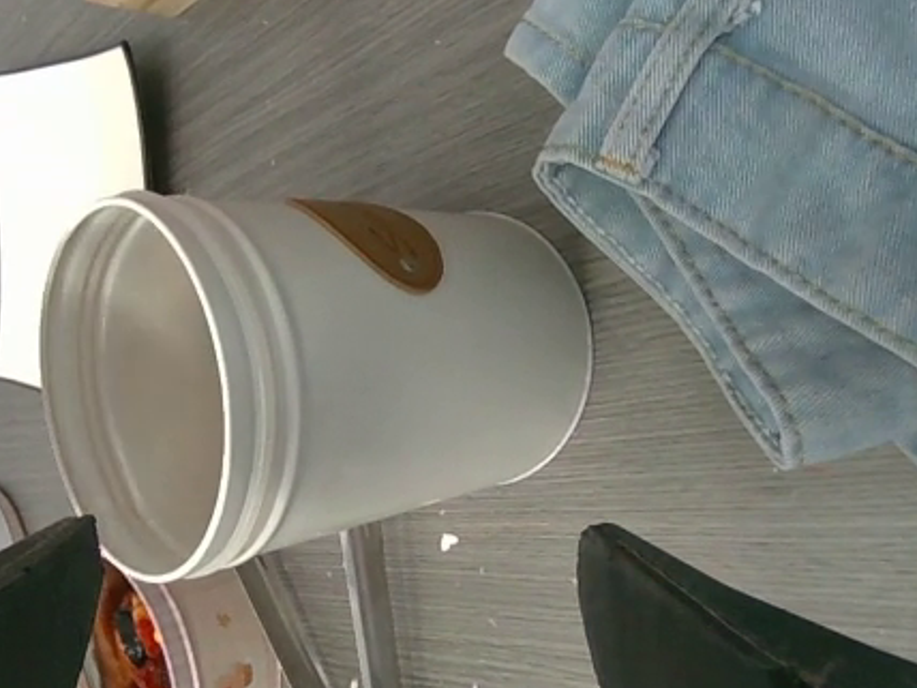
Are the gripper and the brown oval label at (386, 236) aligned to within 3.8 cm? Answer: yes
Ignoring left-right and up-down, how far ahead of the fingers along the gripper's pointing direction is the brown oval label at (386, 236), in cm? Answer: about 12.0 cm
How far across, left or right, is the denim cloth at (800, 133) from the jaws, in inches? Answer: right 4.5 in
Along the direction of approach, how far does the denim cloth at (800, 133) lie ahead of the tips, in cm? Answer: about 10.8 cm
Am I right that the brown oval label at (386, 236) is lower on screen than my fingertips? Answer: no
